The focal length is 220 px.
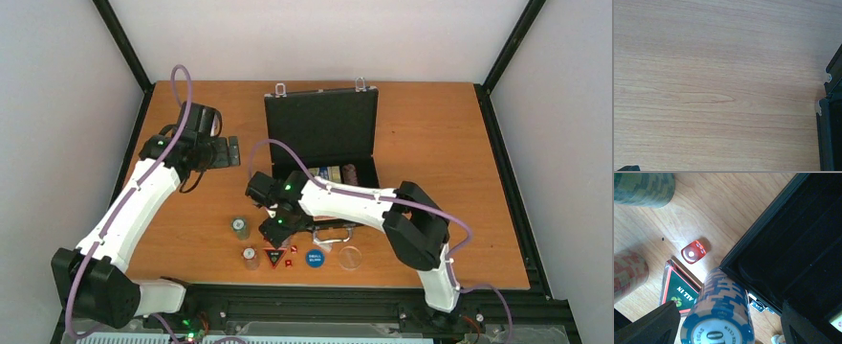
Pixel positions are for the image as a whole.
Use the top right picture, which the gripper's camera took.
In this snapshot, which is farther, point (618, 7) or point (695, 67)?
point (618, 7)

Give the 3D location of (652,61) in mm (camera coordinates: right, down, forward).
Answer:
(-106, -33, 316)

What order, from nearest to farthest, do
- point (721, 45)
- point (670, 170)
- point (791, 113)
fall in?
point (670, 170)
point (791, 113)
point (721, 45)

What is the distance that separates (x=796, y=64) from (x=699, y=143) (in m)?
0.178

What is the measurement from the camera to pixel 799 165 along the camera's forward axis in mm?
283

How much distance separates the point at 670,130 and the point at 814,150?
7.75 inches

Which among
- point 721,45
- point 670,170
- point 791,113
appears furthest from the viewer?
point 721,45

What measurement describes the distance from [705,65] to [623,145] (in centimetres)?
15.2

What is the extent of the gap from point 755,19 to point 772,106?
136 mm

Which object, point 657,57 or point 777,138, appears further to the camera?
point 657,57

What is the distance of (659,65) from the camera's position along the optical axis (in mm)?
315

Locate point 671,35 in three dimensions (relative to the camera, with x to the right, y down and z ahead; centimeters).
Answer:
(-8.1, -7.2, 32.7)

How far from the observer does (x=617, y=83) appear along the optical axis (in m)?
0.307

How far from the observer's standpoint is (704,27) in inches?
13.04

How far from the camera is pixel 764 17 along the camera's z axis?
337mm

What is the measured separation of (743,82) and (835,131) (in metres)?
0.139

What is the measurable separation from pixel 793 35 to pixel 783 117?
12.8cm

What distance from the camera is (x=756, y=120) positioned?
0.976 feet

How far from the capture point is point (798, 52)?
1.064 feet

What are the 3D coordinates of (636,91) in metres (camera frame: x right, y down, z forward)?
(-0.124, 0.008, 0.305)

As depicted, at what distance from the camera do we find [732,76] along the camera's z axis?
0.313 m

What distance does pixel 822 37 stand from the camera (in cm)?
33.1
